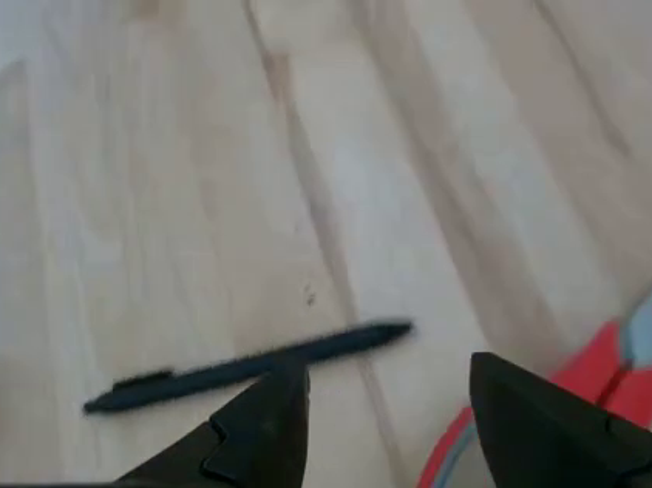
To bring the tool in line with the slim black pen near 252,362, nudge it left.
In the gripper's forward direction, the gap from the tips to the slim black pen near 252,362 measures eight centimetres.
